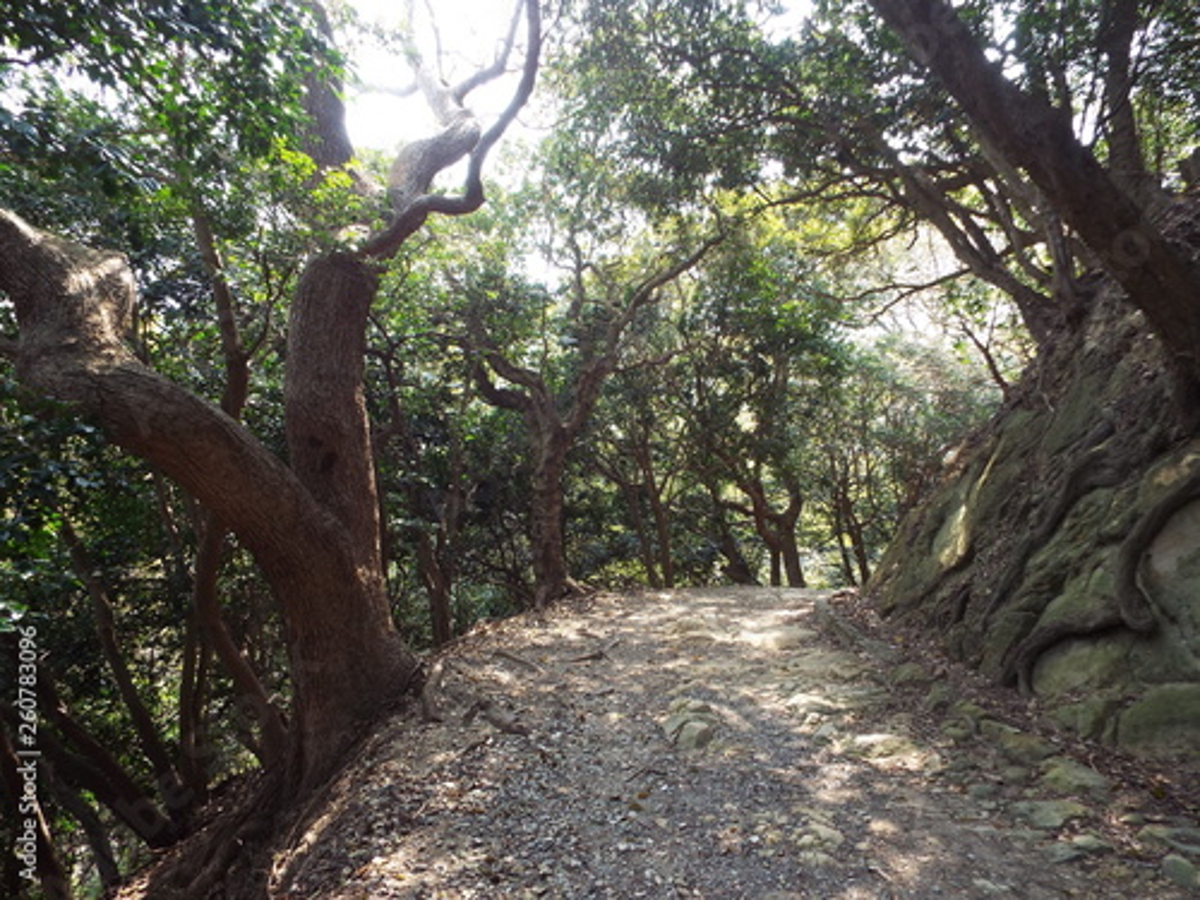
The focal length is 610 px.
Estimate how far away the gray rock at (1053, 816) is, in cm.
289.6
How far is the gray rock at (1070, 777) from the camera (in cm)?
305.7
